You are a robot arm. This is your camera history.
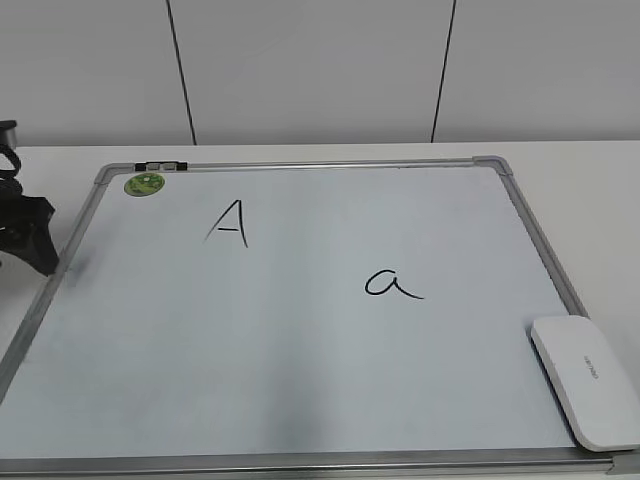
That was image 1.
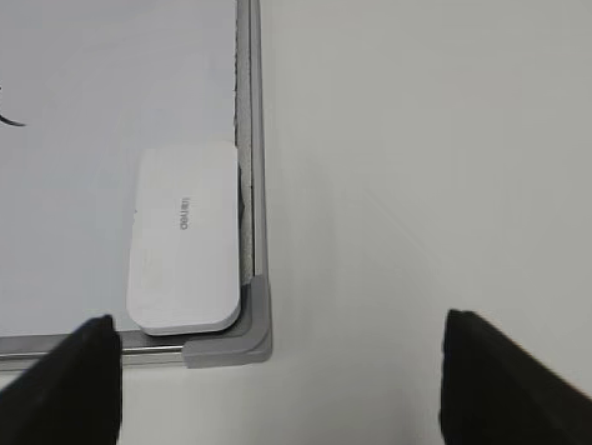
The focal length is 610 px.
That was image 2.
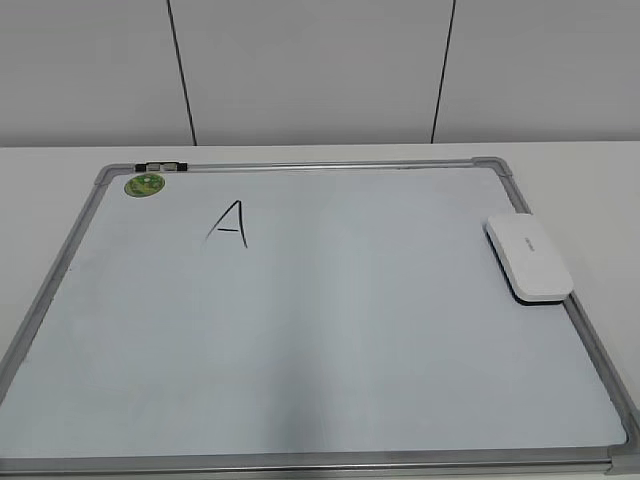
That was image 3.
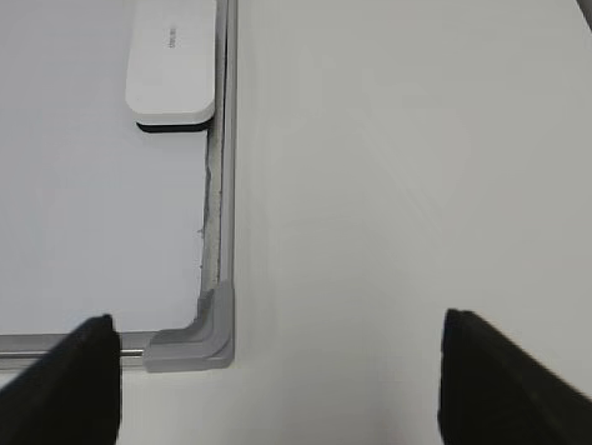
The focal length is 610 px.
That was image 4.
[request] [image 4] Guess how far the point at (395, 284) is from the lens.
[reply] 36.7 centimetres.
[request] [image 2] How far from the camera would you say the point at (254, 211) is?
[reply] 38.8 centimetres.
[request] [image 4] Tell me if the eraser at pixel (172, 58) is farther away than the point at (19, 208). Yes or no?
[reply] Yes.
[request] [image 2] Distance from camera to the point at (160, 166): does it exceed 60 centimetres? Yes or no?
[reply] No.
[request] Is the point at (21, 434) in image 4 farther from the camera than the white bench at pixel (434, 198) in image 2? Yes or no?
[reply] No.
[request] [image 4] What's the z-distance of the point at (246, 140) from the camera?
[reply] 43.2 centimetres.
